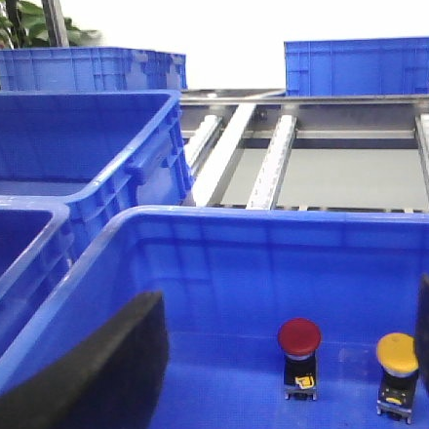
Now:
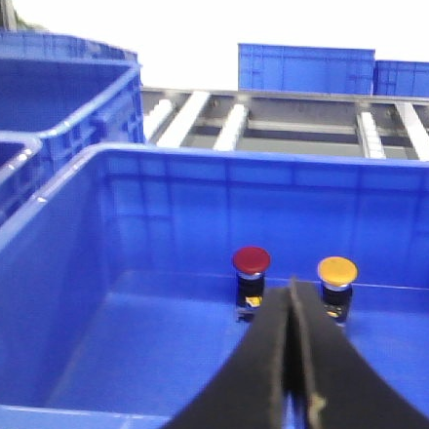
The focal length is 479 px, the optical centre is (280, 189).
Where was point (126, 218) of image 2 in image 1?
[163, 281]
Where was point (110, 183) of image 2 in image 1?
[143, 247]
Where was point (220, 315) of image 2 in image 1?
[268, 389]
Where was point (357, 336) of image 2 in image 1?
[425, 421]
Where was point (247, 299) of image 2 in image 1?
[296, 380]
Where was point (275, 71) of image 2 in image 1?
[324, 69]
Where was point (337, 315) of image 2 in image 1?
[401, 402]
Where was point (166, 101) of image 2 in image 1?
[211, 117]
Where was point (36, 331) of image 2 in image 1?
out of view
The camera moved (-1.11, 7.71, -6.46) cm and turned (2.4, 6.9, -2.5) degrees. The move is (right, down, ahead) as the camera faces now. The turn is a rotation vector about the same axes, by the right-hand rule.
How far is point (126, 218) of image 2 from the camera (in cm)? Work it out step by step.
Match in image 1: (163, 281)
Lens distortion: small
Corrected for the turn = (163, 281) rotated by (-2.4, -6.9, 2.5) degrees = (94, 299)
Parallax in y = 299 - 218 = 81 px
Pixels from centre = 299 - 189 = 110 px
Depth = (focal length · move down - pixels from centre · move ahead) / parallax = (479 · 7.71 - 110 · (-6.46)) / 81 = (3693.09 - (-710.6)) / 81 = 4403.69 / 81 = 54.4 cm
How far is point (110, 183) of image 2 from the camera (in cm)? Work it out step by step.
Match in image 1: (143, 247)
Lens distortion: small
Corrected for the turn = (143, 247) rotated by (-2.4, -6.9, 2.5) degrees = (74, 263)
Parallax in y = 263 - 183 = 80 px
Pixels from centre = 263 - 189 = 74 px
Depth = (focal length · move down - pixels from centre · move ahead) / parallax = (479 · 7.71 - 74 · (-6.46)) / 80 = (3693.09 - (-478.04)) / 80 = 4171.13 / 80 = 52.1 cm
